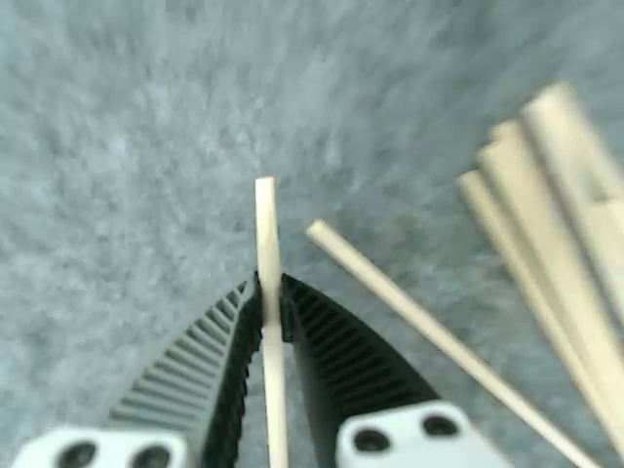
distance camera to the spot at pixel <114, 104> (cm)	12.2
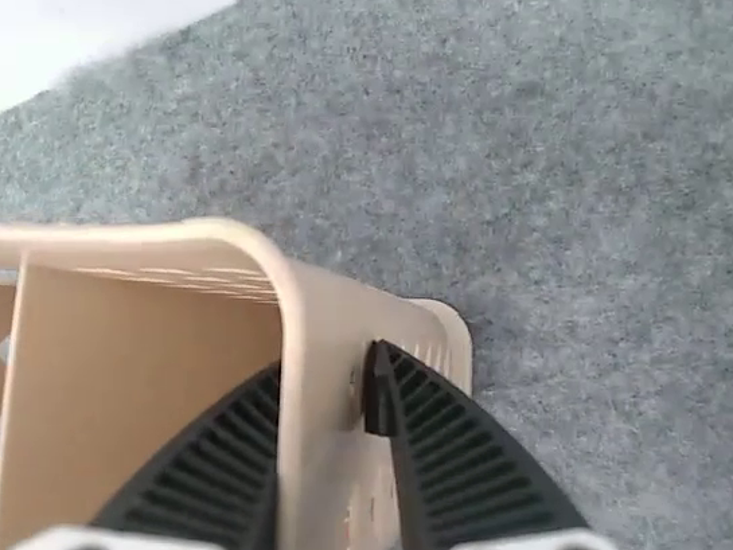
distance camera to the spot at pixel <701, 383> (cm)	20.3
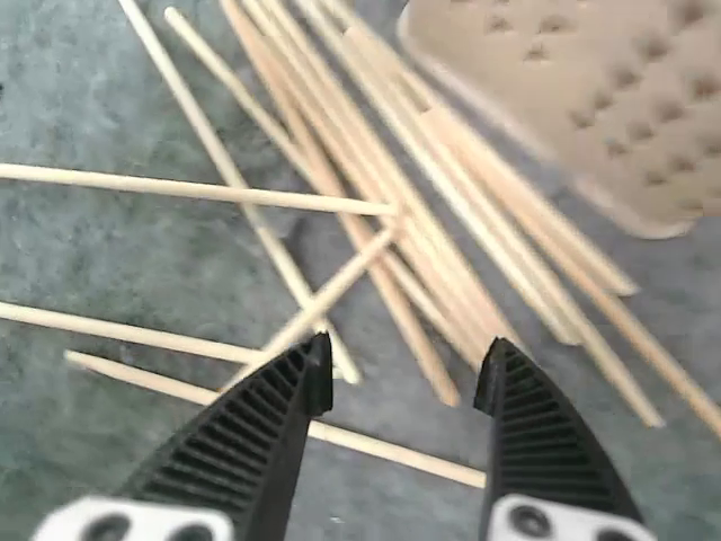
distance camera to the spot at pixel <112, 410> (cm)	19.7
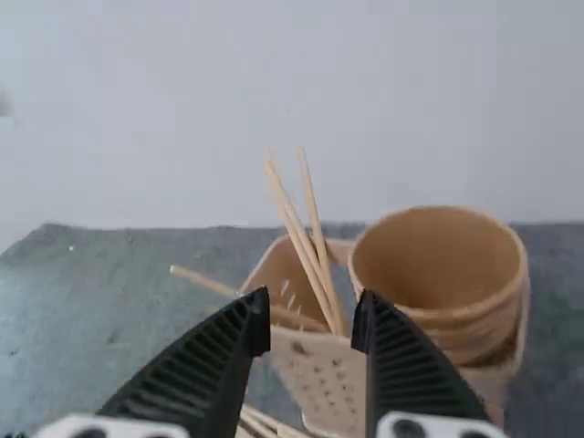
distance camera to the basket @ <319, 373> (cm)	25.5
